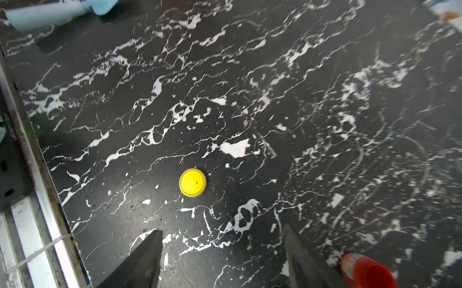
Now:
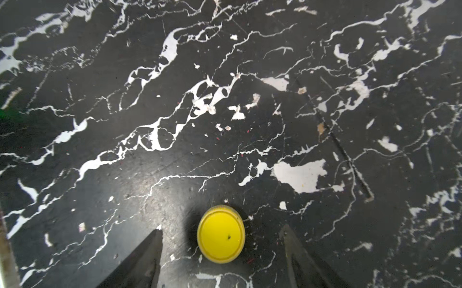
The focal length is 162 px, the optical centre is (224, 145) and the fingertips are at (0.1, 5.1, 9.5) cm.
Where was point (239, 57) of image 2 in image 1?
[198, 89]
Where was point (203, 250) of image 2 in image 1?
[182, 191]
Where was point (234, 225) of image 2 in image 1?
[199, 176]
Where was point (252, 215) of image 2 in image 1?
[210, 173]
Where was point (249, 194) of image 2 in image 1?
[208, 162]
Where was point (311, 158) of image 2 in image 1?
[241, 138]
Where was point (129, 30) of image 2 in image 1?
[132, 79]
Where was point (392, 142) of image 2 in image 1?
[283, 125]
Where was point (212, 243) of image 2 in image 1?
[187, 186]
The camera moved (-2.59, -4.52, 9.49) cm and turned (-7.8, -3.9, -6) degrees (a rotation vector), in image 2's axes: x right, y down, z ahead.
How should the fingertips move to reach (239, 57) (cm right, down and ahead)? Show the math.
Match in image 1: (198, 89)
Lens distortion: small
Corrected for the turn = (198, 89) rotated by (7.8, 3.9, 6) degrees = (215, 61)
Disparity in x = 215 - 239 = -24 px
Pixels from centre = 215 - 224 = -9 px
Depth = (focal length × move right - pixels from centre × move ahead) / disparity = (162 × (-2.59) - (-9) × 9.49) / (-24) = (-419.58 - (-85.41)) / (-24) = -334.17 / (-24) = 13.9 cm
Right of the camera ≈ 1.3 cm
Down from the camera ≈ -7.1 cm
From the fingertips = (right, down, depth) - fingertips = (1.3, -7.1, 13.9) - (0.1, 5.1, 9.5) = (1.2, -12.2, 4.4) cm
Between the fingers? no
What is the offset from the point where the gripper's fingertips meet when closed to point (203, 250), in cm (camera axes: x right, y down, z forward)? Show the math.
Match in image 1: (182, 191)
Lens distortion: small
Corrected for the turn = (182, 191) rotated by (7.8, 3.9, 6) degrees = (191, 164)
Disparity in y = 164 - 250 = -86 px
Pixels from centre = 164 - 145 = 19 px
Depth = (focal length × move down - pixels from centre × move ahead) / disparity = (162 × (-4.52) - 19 × 9.49) / (-86) = (-732.24 - 180.31) / (-86) = -912.55 / (-86) = 10.6 cm
Right of the camera ≈ -1.4 cm
Down from the camera ≈ 6.4 cm
From the fingertips = (right, down, depth) - fingertips = (-1.4, 6.4, 10.6) - (0.1, 5.1, 9.5) = (-1.5, 1.3, 1.1) cm
Between the fingers? maybe
